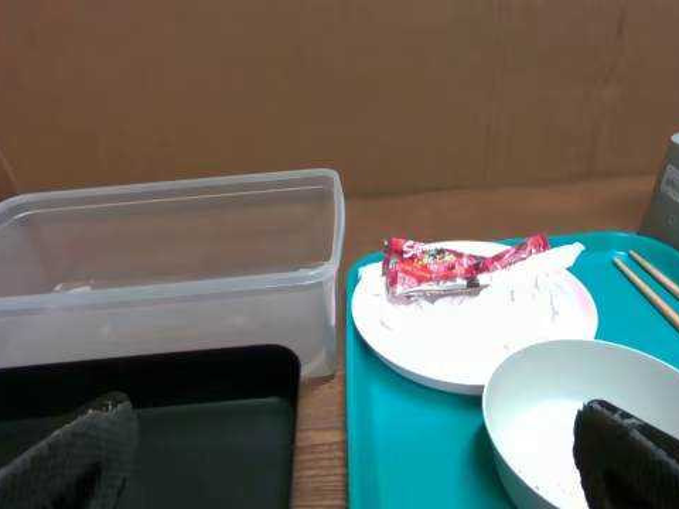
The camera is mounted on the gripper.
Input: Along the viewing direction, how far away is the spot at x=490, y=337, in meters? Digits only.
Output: 0.332
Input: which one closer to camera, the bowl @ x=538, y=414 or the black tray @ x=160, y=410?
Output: bowl
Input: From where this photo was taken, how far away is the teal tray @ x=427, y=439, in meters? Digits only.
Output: 0.280
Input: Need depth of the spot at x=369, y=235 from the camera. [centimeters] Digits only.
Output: 52.5
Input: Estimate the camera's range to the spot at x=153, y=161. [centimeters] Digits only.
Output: 61.9
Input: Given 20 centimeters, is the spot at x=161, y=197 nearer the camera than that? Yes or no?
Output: No
